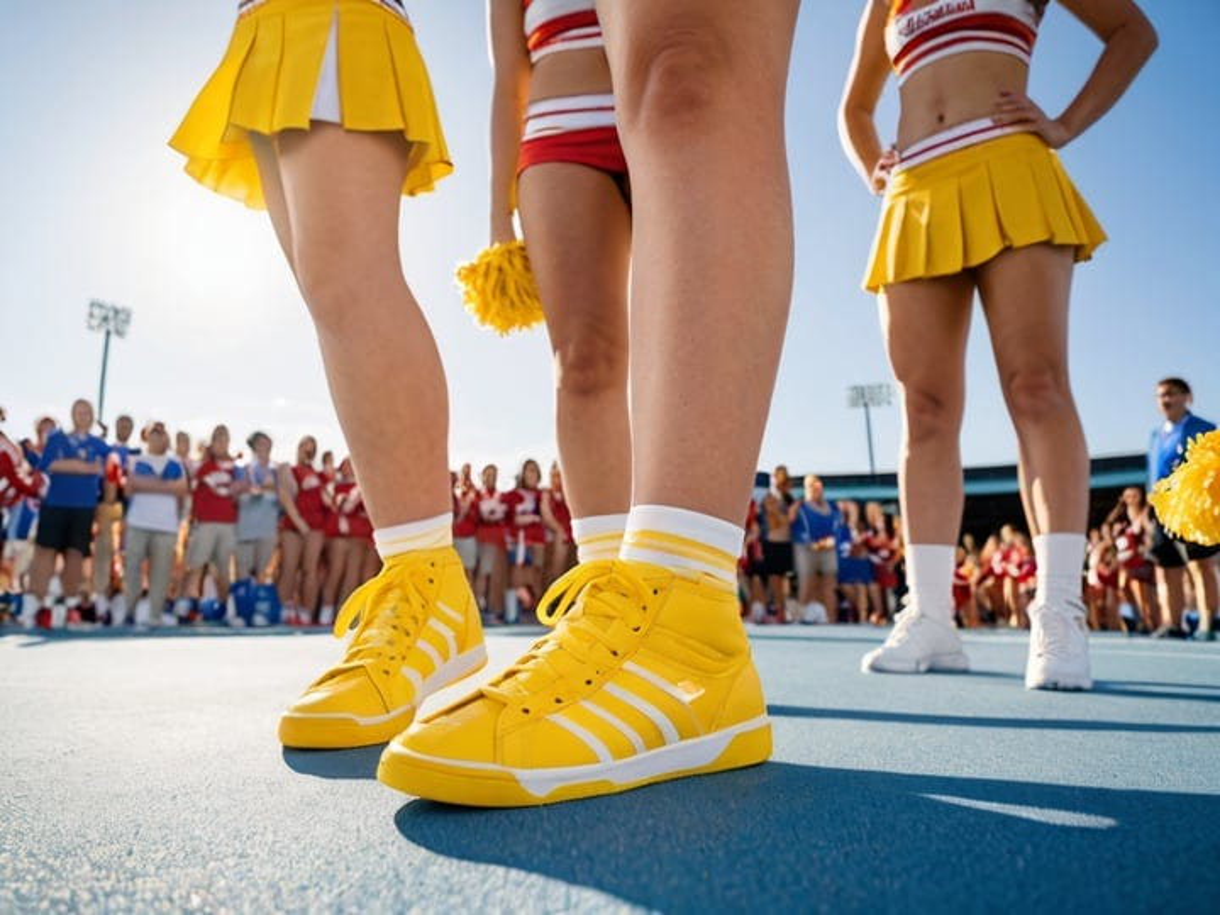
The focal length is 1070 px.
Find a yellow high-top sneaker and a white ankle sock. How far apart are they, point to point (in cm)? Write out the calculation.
Yellow high-top sneaker: at (598, 697), depth ≈ 77.7 cm
White ankle sock: at (683, 541), depth ≈ 82.3 cm
Offset across the image ≈ 12.7 cm
Depth offset = 82.3 - 77.7 = 4.6 cm
Total distance = √(offset across the image² + depth offset²) = √(12.7² + 4.6²) = 13.5 cm
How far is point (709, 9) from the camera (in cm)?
86.1
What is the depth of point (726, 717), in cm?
81.9
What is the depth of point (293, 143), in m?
1.160
